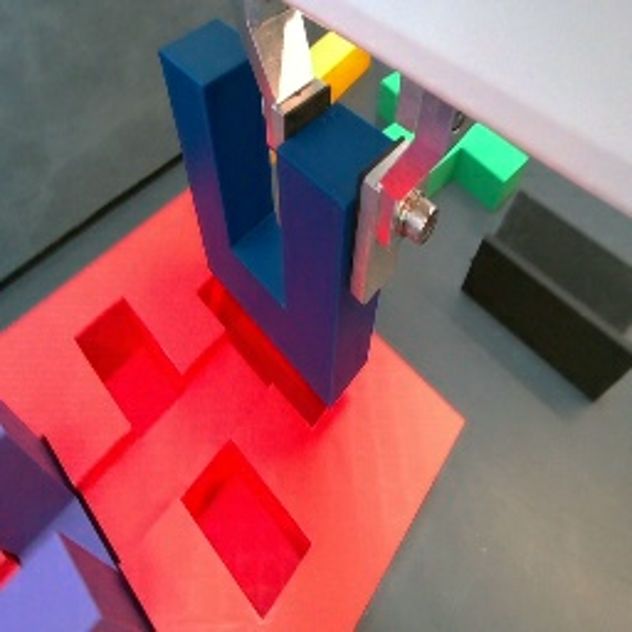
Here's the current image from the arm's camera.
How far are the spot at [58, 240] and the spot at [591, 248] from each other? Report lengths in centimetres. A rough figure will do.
46
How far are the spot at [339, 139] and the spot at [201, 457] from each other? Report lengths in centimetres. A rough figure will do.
15
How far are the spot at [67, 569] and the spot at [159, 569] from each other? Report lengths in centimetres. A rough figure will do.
6
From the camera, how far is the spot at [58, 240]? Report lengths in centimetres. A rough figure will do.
34
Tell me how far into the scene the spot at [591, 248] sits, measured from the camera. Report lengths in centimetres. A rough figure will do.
32
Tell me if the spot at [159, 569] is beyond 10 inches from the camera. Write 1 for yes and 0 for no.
0
